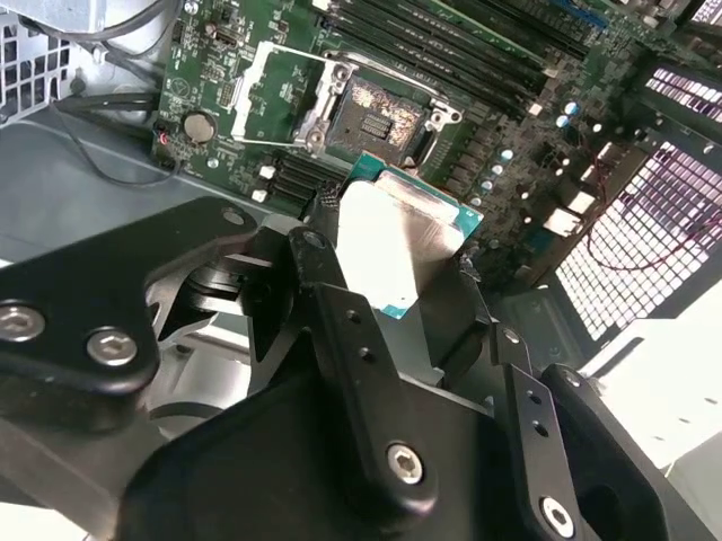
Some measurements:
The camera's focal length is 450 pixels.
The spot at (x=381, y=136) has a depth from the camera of 315 mm.
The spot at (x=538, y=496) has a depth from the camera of 67 mm.
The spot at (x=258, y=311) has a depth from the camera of 112 mm.
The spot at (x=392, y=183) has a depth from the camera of 141 mm.
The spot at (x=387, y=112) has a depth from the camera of 303 mm.
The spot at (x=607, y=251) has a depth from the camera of 292 mm.
